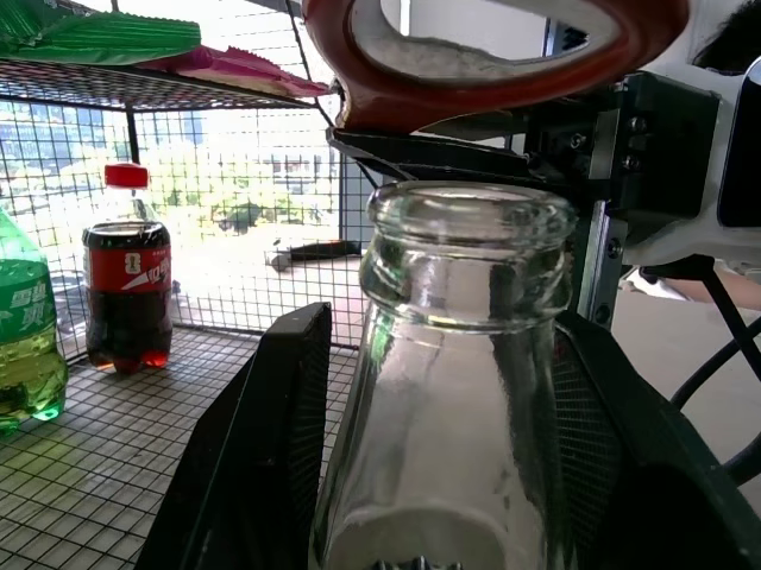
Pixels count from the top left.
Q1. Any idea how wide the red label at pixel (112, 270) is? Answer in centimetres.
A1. Approximately 3.1 centimetres.

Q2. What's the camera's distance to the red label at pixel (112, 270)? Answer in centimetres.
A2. That's 33.4 centimetres.

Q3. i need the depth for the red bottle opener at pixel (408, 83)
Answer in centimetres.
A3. Somewhere near 8.0 centimetres.

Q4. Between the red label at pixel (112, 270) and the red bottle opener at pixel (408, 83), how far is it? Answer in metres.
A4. Around 0.323 metres.

